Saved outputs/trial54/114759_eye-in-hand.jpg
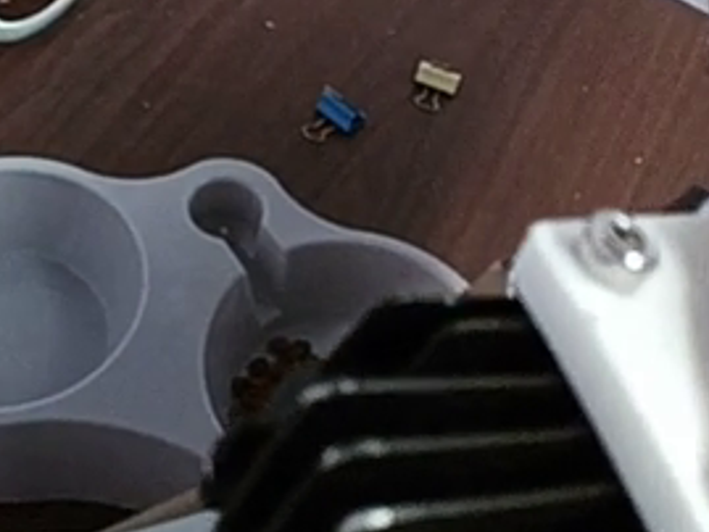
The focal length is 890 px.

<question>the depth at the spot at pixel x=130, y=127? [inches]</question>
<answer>18.6 inches</answer>
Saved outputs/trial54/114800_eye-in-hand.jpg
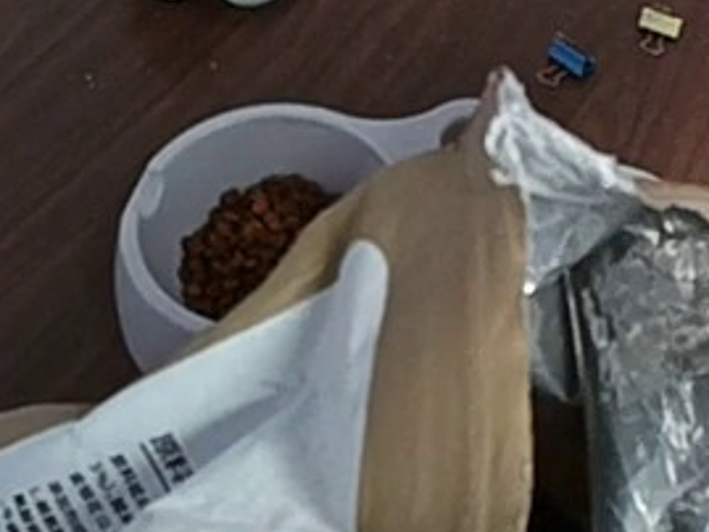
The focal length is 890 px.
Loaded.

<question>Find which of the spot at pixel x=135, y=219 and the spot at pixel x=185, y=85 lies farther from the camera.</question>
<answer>The spot at pixel x=185, y=85</answer>
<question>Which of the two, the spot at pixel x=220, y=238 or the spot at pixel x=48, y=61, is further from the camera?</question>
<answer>The spot at pixel x=48, y=61</answer>
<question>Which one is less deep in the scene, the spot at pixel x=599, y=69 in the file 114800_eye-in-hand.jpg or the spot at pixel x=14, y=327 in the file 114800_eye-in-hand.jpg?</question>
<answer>The spot at pixel x=14, y=327 in the file 114800_eye-in-hand.jpg</answer>
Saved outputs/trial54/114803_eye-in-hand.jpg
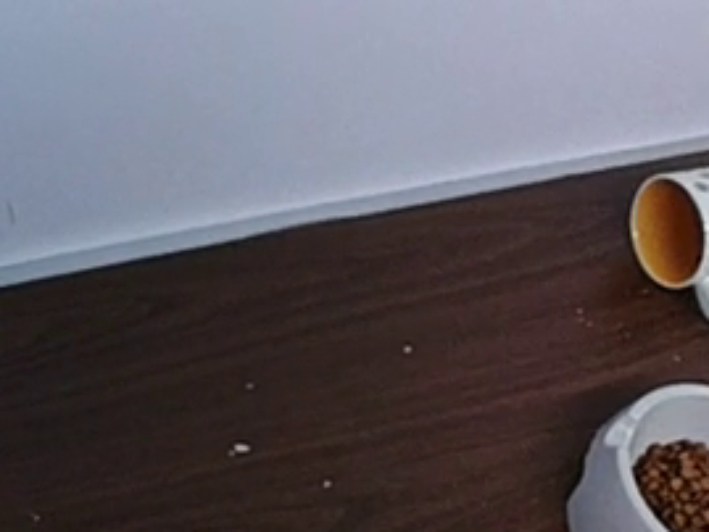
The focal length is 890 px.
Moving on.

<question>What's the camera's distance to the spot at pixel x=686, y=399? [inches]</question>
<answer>21.0 inches</answer>
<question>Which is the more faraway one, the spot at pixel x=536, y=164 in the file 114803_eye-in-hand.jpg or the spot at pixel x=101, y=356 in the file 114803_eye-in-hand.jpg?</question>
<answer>The spot at pixel x=536, y=164 in the file 114803_eye-in-hand.jpg</answer>
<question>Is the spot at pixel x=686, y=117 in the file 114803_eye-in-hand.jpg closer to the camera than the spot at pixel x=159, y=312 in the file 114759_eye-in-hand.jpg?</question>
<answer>No</answer>
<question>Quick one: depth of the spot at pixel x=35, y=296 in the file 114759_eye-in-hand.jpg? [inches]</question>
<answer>15.6 inches</answer>
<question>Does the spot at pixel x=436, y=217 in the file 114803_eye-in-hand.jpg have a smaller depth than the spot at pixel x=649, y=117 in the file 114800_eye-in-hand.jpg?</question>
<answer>No</answer>
